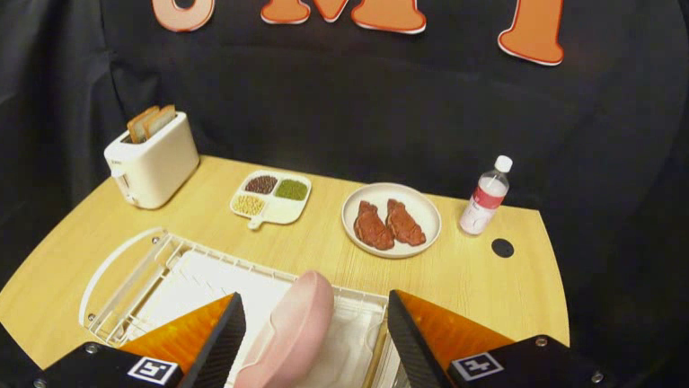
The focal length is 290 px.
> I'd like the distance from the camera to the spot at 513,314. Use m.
0.391 m
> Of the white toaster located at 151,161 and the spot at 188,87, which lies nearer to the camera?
The white toaster located at 151,161
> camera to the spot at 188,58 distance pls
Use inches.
24.7 in
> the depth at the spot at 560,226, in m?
0.636 m
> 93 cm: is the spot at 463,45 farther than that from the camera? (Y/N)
N
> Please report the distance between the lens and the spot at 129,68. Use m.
0.682 m
